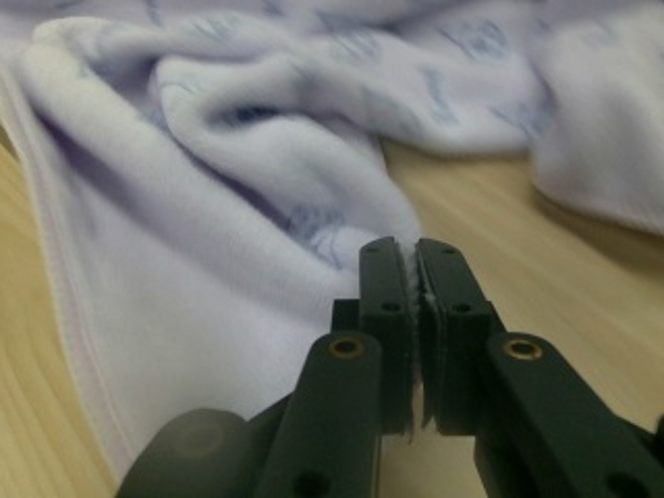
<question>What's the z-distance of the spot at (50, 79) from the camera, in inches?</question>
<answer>6.3 in</answer>
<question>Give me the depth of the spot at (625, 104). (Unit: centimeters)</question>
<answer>12.0 cm</answer>
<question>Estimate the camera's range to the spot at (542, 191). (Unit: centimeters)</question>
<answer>15.1 cm</answer>
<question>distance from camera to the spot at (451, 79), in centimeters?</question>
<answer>16.5 cm</answer>
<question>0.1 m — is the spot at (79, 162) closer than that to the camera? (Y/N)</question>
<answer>N</answer>
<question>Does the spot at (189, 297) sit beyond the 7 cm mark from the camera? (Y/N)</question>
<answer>Y</answer>
